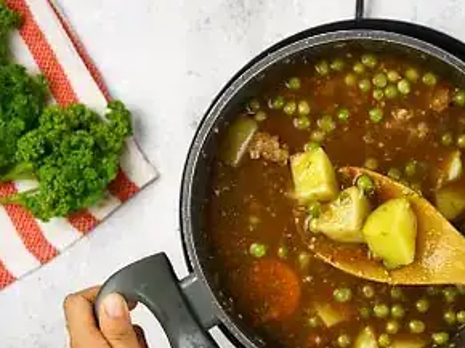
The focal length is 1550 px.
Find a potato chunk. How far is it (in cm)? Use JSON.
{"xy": [392, 233], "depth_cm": 96.0}
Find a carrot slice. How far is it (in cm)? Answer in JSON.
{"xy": [273, 289], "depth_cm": 102.5}
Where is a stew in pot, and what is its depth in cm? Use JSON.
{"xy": [348, 210], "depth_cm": 97.6}
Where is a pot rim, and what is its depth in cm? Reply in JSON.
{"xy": [400, 42], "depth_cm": 100.8}
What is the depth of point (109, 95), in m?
1.131
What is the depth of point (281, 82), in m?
1.036
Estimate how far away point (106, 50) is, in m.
1.133
